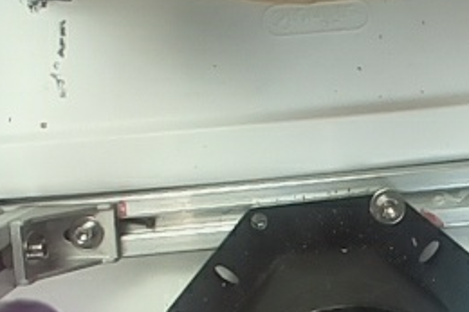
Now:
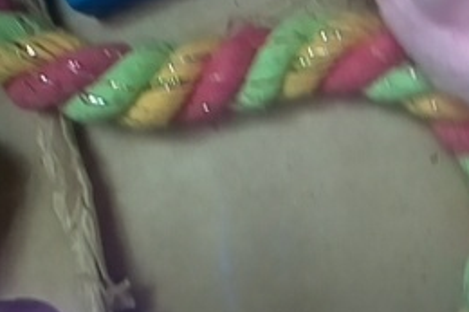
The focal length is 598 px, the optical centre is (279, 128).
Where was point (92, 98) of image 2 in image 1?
out of view
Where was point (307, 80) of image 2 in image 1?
out of view
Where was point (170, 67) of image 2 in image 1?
out of view
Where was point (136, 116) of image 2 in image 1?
out of view
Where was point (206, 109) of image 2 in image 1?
out of view
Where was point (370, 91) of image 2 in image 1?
out of view
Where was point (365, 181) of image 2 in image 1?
out of view
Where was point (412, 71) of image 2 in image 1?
out of view
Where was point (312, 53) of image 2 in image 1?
out of view
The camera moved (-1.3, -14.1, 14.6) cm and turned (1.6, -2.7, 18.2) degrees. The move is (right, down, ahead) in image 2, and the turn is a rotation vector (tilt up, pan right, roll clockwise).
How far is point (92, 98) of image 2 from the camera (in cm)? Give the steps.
Match in image 1: out of view, so can't triangulate
Estimated depth ≈ 11.9 cm
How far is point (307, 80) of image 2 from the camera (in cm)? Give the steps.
Match in image 1: out of view, so can't triangulate
Estimated depth ≈ 12.6 cm
